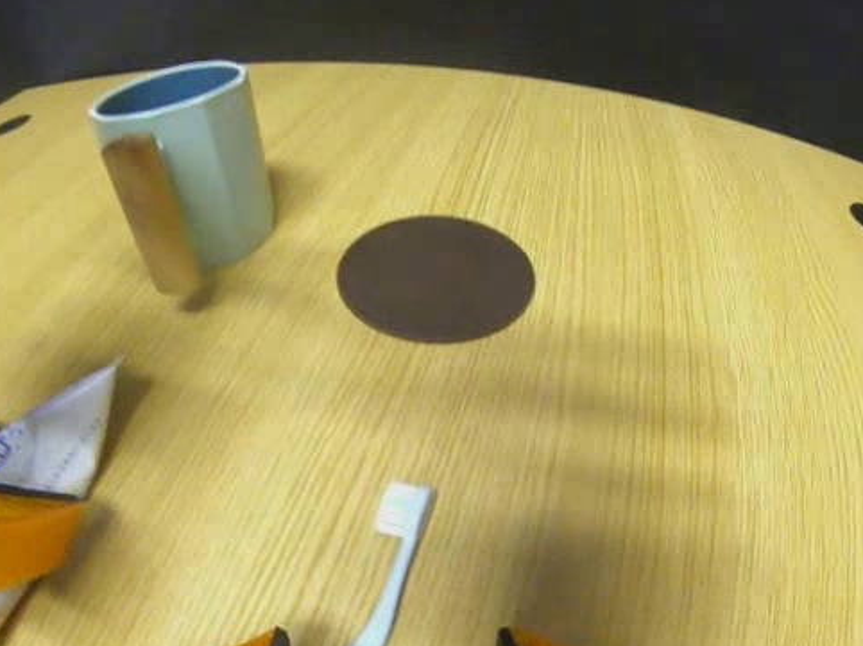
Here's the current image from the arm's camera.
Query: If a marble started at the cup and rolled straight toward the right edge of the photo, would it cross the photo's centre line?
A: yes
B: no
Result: A
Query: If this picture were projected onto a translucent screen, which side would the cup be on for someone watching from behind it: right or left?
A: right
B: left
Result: A
